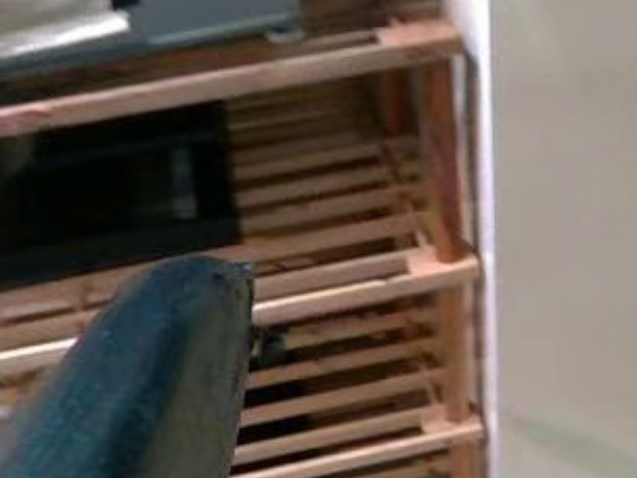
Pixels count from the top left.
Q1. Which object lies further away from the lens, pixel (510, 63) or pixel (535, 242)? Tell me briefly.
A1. Pixel (535, 242), I'd say.

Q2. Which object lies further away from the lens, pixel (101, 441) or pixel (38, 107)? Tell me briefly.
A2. Pixel (38, 107), I'd say.

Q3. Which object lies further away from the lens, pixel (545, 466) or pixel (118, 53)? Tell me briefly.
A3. Pixel (545, 466), I'd say.

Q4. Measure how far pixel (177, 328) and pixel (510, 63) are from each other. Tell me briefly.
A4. I get 47.4 centimeters.

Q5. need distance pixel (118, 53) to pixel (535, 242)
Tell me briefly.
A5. Straight line: 31.6 centimeters.

